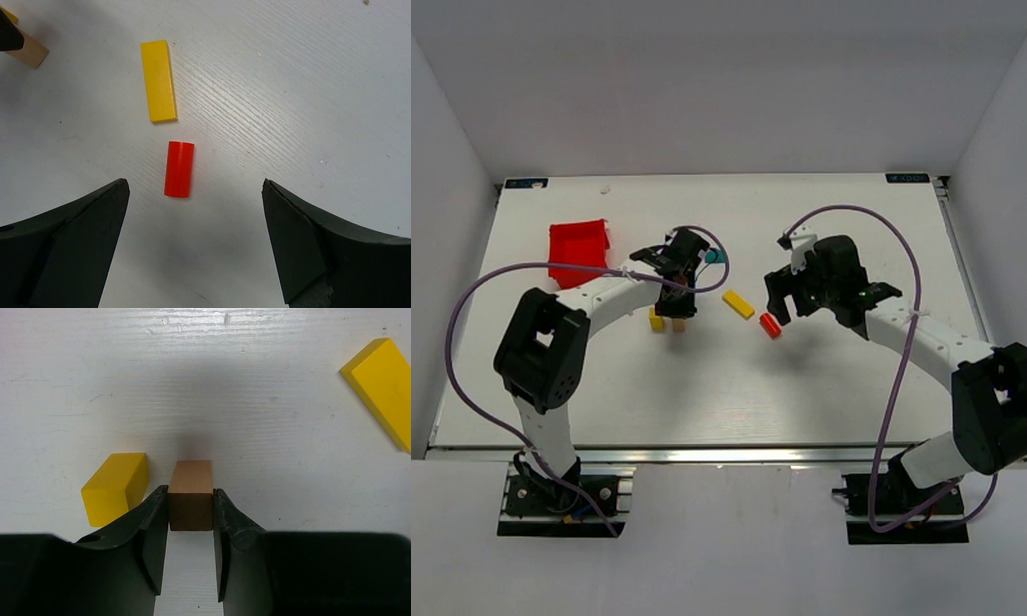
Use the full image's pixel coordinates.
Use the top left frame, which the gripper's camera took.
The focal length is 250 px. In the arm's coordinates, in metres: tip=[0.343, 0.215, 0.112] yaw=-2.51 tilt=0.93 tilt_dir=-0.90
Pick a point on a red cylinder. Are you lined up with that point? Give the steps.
Red cylinder: at (178, 169)
Where the gripper would land, going straight down: (204, 178)
Error right in the picture ≈ -0.023 m
Error up in the picture ≈ 0.009 m
Picture right, in the arm's axes = (cos(yaw), sin(yaw)) = (cos(-2.51), sin(-2.51)) = (-0.807, -0.590)
Picture up, in the arm's axes = (-sin(yaw), cos(yaw)) = (0.590, -0.807)
Move = error right × picture right + error up × picture up = -0.023 × (-0.807, -0.590) + 0.009 × (0.590, -0.807) = (0.024, 0.006) m
Target = tip + move = (0.343, 0.215) + (0.024, 0.006) = (0.367, 0.221) m
Distance to move = √(0.024² + 0.006²) = 0.025 m
Lined up (within 0.02 m)? 0.025 ≥ 0.02, so no
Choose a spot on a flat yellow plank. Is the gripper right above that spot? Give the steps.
Flat yellow plank: at (159, 80)
Where the gripper would land, going straight down: (204, 178)
Error right in the picture ≈ -0.043 m
Error up in the picture ≈ 0.092 m
Picture right, in the arm's axes = (cos(yaw), sin(yaw)) = (cos(-2.51), sin(-2.51)) = (-0.807, -0.590)
Picture up, in the arm's axes = (-sin(yaw), cos(yaw)) = (0.590, -0.807)
Move = error right × picture right + error up × picture up = -0.043 × (-0.807, -0.590) + 0.092 × (0.590, -0.807) = (0.089, -0.049) m
Target = tip + move = (0.343, 0.215) + (0.089, -0.049) = (0.432, 0.166) m
Distance to move = √(0.089² + (-0.049)²) = 0.102 m
Lined up (within 0.02 m)? 0.102 ≥ 0.02, so no
